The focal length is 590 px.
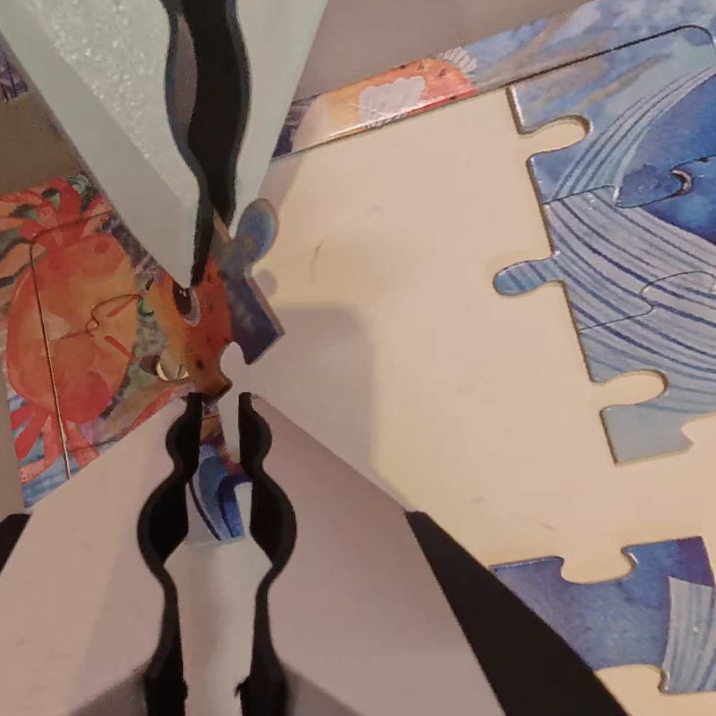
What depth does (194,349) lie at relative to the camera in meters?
0.145

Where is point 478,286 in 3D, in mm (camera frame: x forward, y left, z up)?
(172, -28, 16)

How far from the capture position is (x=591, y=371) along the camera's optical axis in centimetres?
16.6

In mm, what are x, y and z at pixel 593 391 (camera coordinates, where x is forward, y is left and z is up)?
(165, -55, -11)

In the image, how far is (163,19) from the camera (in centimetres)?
8.9

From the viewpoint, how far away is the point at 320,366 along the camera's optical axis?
16.5 cm

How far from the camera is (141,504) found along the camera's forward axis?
0.287 feet

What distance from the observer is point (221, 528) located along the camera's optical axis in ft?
0.498

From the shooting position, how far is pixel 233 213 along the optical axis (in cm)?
11.5

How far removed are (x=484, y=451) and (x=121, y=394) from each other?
10.0cm

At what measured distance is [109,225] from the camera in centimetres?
17.4

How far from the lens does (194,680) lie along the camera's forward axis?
5.55 inches

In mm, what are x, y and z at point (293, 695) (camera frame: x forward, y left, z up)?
(64, 8, -40)
